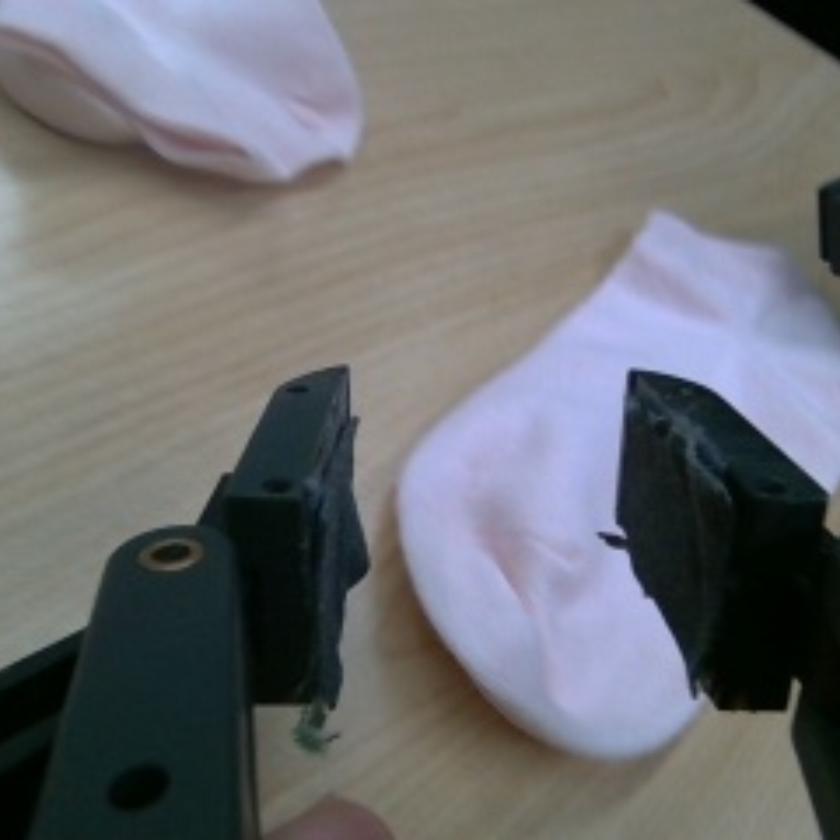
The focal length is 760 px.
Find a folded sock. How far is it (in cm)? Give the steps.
Location: (176, 71)
Edges: (5, 92), (358, 92)
Apparent span = 358 - 5 = 353 px
Physical span: about 9.1 cm
Depth = focal length * physical span / apparent span = 760 * 9.1 / 353 = 19.6 cm
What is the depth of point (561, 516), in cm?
14.6
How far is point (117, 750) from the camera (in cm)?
5.0
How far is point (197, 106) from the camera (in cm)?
18.0
